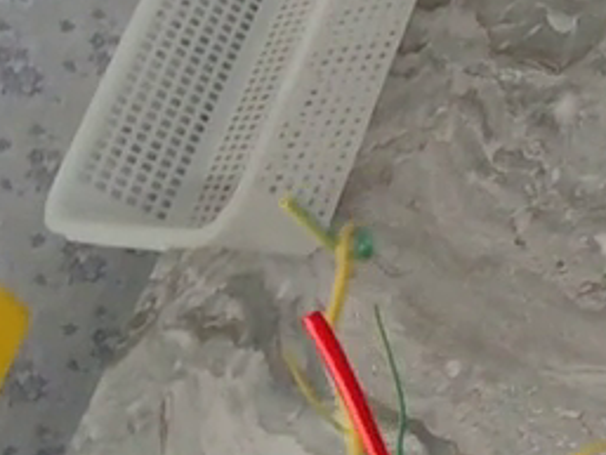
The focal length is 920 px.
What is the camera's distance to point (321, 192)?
0.63 m

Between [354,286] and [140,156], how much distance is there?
0.26 metres

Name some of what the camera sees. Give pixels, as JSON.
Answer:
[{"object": "red cable", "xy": [347, 380]}]

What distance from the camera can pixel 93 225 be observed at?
0.67 m

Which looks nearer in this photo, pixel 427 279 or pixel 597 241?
pixel 597 241

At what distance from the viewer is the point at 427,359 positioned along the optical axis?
53.7 cm

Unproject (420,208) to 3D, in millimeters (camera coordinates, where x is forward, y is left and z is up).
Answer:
(599, -78, 12)

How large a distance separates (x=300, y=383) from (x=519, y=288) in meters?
0.17

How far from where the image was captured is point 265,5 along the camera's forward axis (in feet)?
2.78

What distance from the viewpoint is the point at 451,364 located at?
523mm

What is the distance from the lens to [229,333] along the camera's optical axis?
0.69 metres

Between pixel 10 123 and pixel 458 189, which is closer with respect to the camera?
pixel 458 189

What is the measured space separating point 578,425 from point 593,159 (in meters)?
0.16

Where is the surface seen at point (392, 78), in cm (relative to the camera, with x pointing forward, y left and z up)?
(68.3, -6.7, 11.0)

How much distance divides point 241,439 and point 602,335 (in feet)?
0.88

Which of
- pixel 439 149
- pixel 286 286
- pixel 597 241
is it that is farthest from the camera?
pixel 286 286

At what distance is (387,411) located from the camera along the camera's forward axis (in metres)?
0.54

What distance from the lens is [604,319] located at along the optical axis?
18.28 inches
